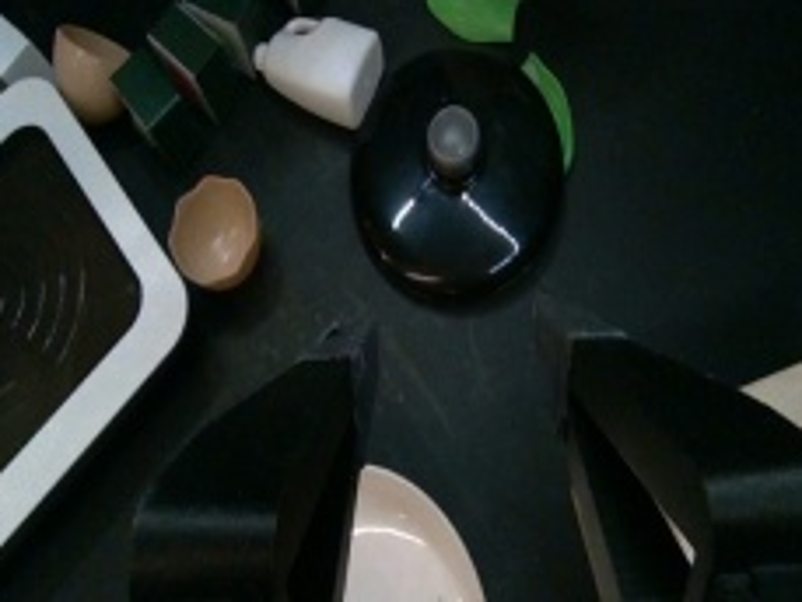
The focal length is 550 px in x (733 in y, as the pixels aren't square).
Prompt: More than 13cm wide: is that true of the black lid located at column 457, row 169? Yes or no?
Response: no

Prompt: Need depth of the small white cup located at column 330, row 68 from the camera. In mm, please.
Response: 273mm

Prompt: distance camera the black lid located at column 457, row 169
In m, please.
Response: 0.256m

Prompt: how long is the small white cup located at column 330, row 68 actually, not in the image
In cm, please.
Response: 5.7cm

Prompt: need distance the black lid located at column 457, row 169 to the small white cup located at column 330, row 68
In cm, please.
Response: 7.6cm

